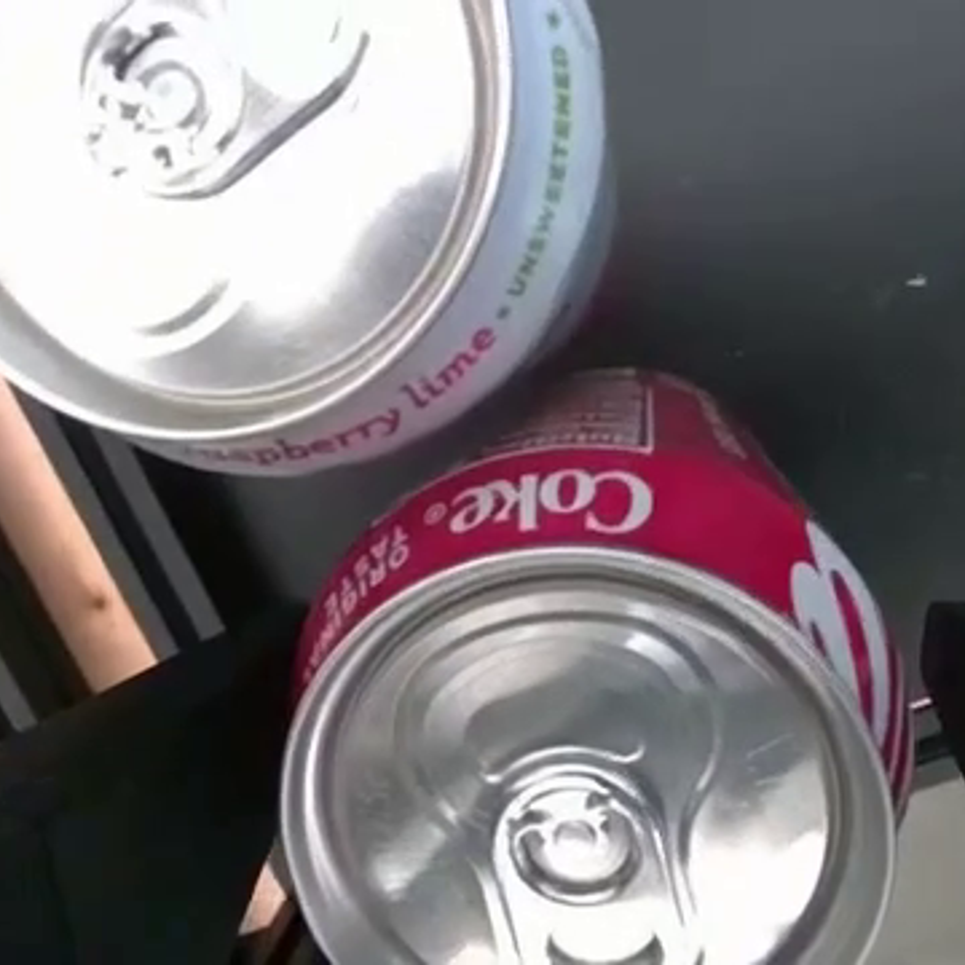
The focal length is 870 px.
Q: To bring the red Coke can near (599, 725) horizontally closer to the pink raspberry-lime can near (226, 199), is moving it rightward in the image the wrong way?
(A) yes
(B) no
A: (A)
Q: If a visual-servo error is the red Coke can near (599, 725)'s pixel position minus the pink raspberry-lime can near (226, 199)'s, does the x part of that error point left or right?
(A) left
(B) right
A: (B)
